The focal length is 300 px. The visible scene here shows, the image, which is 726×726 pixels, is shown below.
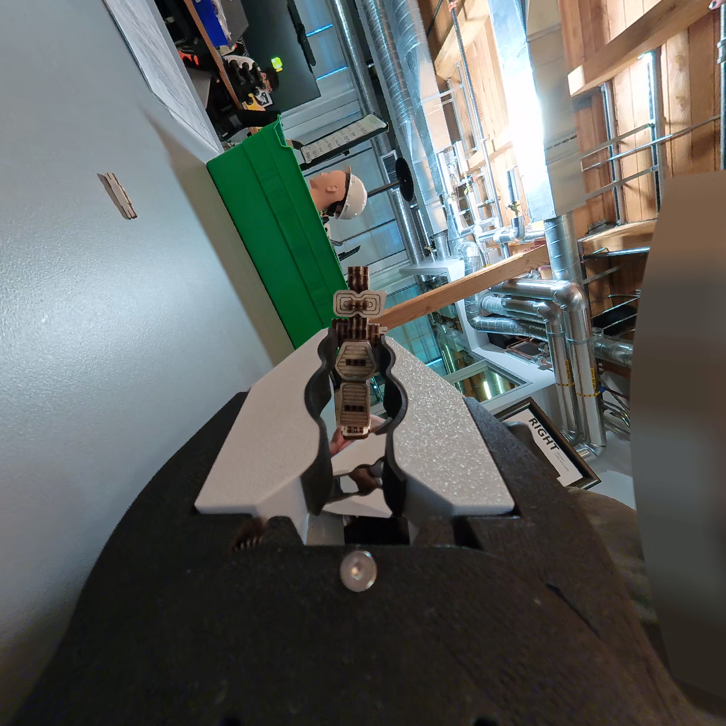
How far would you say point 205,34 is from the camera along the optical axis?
6.138 feet

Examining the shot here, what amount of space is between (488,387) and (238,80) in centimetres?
437.1

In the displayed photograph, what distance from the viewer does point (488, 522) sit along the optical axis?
6.1cm

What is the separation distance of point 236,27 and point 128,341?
12.165 feet

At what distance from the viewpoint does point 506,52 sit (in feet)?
7.14

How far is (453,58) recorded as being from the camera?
3.72m

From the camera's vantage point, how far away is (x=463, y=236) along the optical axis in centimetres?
431.8

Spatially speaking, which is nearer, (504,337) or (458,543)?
(458,543)

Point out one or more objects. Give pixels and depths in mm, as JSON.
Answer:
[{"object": "green bin", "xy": [275, 251], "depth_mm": 391}, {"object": "wooden model", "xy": [355, 365], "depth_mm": 140}]

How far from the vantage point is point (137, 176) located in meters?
0.18

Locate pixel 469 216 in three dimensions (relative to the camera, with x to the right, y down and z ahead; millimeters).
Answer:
(1581, -2169, 4508)

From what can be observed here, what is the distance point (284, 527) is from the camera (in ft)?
0.19

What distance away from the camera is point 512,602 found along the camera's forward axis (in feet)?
0.15

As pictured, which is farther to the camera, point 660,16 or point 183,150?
point 660,16

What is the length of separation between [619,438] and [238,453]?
375.6 cm

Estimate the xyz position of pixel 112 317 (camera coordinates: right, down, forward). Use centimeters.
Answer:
(-9.6, -1.7, 11.7)

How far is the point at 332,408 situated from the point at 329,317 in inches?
7.03

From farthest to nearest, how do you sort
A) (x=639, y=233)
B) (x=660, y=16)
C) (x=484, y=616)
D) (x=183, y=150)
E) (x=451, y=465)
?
(x=639, y=233) > (x=660, y=16) > (x=183, y=150) > (x=451, y=465) > (x=484, y=616)
